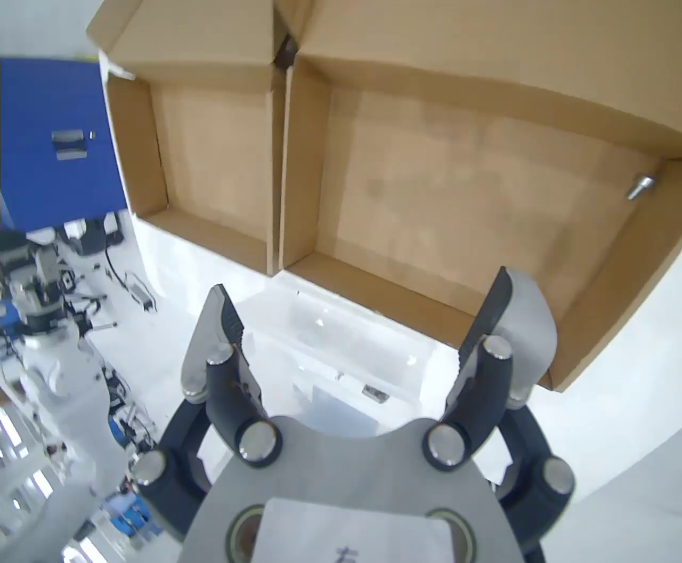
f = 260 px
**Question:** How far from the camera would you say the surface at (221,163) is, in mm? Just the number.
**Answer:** 378

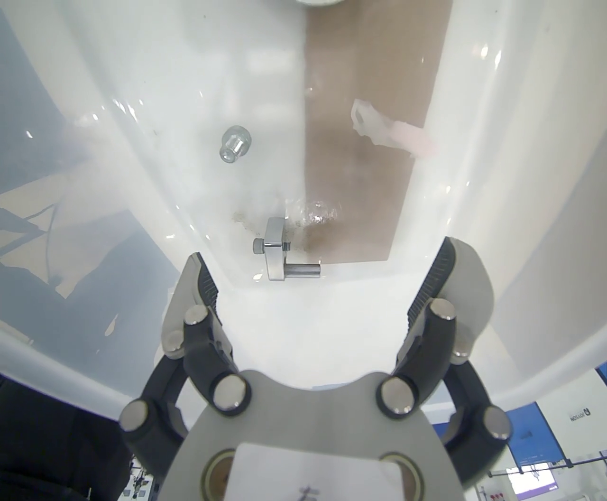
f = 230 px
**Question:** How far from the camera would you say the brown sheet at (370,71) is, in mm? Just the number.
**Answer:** 96

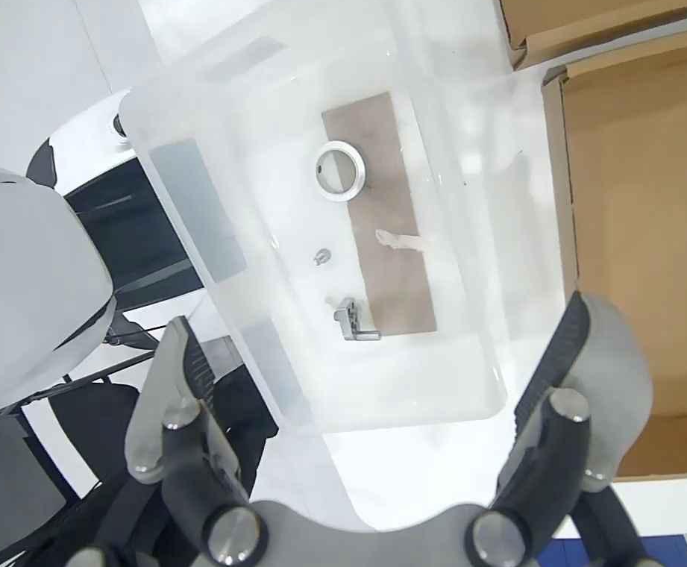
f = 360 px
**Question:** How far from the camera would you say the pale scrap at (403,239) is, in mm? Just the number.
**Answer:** 324

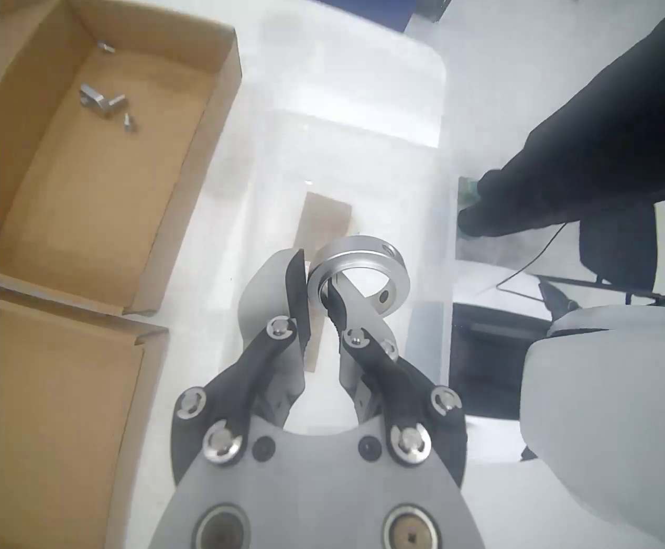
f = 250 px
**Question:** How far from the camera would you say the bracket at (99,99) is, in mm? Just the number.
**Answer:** 254

